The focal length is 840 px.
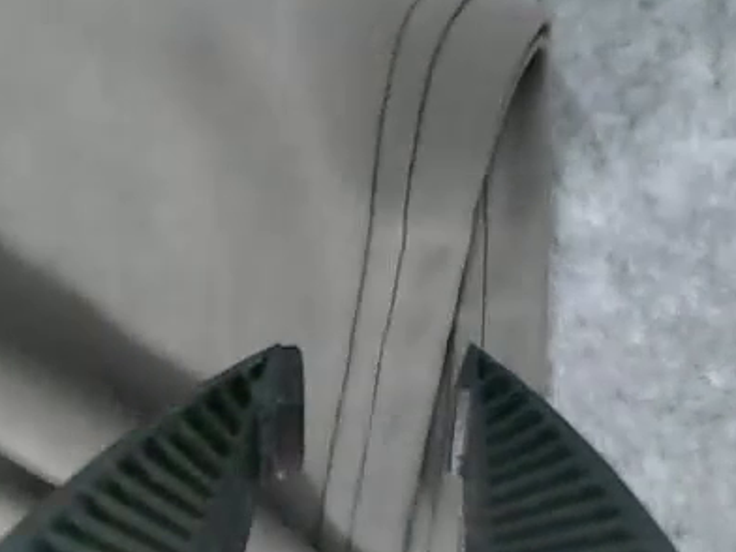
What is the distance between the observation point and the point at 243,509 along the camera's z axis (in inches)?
4.32

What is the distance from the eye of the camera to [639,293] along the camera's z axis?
16.8cm

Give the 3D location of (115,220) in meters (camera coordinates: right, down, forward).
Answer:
(-0.049, -0.011, 0.165)

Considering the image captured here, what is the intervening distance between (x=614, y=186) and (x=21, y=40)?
0.370 feet

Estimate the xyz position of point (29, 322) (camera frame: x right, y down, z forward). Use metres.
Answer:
(-0.068, 0.009, 0.170)

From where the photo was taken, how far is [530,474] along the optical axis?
102mm

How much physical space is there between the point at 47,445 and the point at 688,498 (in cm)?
13.2

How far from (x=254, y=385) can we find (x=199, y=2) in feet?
0.24

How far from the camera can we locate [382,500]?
0.19 metres

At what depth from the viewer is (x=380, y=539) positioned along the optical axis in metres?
0.19

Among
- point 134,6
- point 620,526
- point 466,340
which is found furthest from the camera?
point 466,340

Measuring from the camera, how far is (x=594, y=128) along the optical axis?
0.509 feet

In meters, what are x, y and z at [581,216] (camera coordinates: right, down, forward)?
(0.041, -0.011, 0.162)

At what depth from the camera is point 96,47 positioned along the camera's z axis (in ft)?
0.50

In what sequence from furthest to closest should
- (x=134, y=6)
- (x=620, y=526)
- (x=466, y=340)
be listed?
(x=466, y=340)
(x=134, y=6)
(x=620, y=526)

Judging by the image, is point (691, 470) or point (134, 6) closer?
point (134, 6)

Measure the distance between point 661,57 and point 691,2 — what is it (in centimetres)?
1.0

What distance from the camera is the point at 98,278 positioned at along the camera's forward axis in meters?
0.17

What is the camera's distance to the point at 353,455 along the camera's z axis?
18.4 centimetres

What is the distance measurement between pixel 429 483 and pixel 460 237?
5.7cm

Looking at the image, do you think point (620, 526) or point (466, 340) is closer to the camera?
point (620, 526)

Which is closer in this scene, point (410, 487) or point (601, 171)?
point (601, 171)
